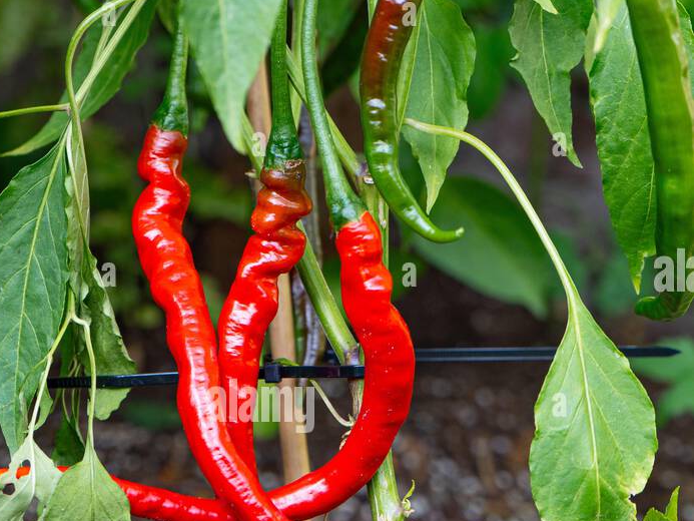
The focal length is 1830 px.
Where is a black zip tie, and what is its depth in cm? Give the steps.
Pixel: (359, 370)
Edges: (47, 381), (671, 348)
Size in the image = √((671 - 47)² + (381 - 348)²) = 625 px
True size ≈ 18.8 cm
Distance = focal length × true size / size in the image = 1830 × 18.8 / 625 = 55.0 cm
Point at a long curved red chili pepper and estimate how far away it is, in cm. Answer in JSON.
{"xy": [239, 395], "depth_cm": 52.9}
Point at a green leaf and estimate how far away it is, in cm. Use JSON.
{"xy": [591, 456], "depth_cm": 50.6}
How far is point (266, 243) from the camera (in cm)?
52.2
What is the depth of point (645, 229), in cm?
53.0
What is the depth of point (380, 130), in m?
0.506
